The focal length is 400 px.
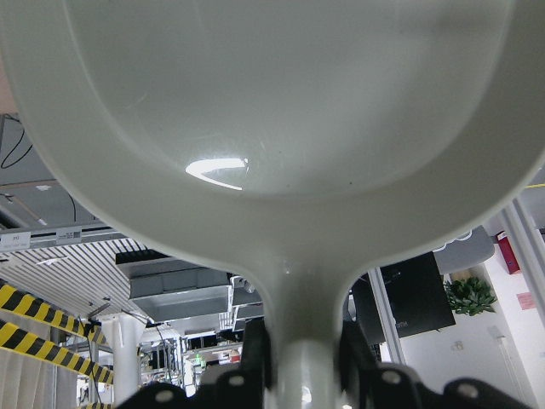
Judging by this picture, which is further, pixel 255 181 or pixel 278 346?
pixel 255 181

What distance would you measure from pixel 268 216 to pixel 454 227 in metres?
0.09

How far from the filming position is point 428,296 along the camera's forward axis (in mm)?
1521

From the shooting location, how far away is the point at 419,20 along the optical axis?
0.679 feet

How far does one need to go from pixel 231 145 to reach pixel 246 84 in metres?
0.03

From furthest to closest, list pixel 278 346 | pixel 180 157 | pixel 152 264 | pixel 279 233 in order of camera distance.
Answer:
1. pixel 152 264
2. pixel 180 157
3. pixel 279 233
4. pixel 278 346

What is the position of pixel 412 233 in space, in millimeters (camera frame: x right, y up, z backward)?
(63, -13, -181)

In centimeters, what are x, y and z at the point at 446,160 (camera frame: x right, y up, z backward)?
(8.9, 2.3, -20.5)

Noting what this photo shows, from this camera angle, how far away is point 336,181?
0.737 feet

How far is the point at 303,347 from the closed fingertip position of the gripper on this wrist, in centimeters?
1.5

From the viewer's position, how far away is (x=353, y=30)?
0.21 meters

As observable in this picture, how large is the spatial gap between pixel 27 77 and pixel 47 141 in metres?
0.03

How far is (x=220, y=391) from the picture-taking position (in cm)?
10.8

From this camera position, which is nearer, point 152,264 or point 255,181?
point 255,181

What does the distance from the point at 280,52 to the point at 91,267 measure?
1298mm

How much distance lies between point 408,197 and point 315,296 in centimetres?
7.8

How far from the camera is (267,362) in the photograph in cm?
13.9

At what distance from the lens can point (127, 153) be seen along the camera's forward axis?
0.20 meters

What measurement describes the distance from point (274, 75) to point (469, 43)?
0.10 meters

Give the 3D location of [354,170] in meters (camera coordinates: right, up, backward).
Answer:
(0.045, 0.019, -0.223)

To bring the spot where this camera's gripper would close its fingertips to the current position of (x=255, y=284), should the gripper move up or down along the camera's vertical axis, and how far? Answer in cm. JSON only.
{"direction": "up", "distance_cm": 2.4}

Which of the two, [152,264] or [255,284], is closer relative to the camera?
[255,284]

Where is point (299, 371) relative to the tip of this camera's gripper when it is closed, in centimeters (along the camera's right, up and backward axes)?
(-0.3, -0.2, 1.9)

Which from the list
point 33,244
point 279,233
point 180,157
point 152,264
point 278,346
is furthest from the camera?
point 152,264

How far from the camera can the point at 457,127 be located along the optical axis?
207mm

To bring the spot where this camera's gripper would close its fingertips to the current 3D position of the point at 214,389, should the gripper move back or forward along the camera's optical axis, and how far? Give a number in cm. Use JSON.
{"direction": "back", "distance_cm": 4.9}

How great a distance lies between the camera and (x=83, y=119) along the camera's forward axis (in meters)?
0.18
